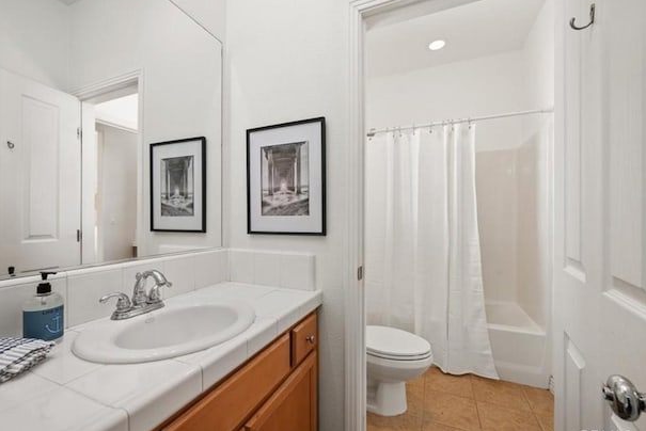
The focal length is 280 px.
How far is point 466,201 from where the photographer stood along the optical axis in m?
2.10

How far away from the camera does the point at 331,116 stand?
1228 millimetres

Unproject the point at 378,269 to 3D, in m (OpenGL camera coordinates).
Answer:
(0.46, -0.44, -2.31)

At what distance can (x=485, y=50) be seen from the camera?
2.45m

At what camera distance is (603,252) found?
557mm

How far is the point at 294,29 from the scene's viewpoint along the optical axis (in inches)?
51.7

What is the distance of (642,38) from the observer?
441mm

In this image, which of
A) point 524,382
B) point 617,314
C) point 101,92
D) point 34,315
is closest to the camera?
point 617,314

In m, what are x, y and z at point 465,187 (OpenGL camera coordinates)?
(1.06, 0.21, -2.12)

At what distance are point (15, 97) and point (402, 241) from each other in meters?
2.16

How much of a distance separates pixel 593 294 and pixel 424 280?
1.61m

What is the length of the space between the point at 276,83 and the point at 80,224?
0.96 m

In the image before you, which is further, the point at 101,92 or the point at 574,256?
the point at 101,92

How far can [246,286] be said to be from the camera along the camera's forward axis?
133cm

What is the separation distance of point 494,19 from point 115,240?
2703mm

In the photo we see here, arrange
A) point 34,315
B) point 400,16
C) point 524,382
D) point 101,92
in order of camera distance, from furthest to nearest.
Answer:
point 524,382
point 400,16
point 101,92
point 34,315

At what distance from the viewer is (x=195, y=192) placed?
137 centimetres

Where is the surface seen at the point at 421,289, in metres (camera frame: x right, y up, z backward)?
(0.76, -0.57, -2.17)

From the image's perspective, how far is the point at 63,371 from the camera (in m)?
0.57

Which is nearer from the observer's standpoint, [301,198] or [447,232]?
[301,198]

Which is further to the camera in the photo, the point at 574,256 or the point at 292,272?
the point at 292,272

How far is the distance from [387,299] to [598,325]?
1.74m

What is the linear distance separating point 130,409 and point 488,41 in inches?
119
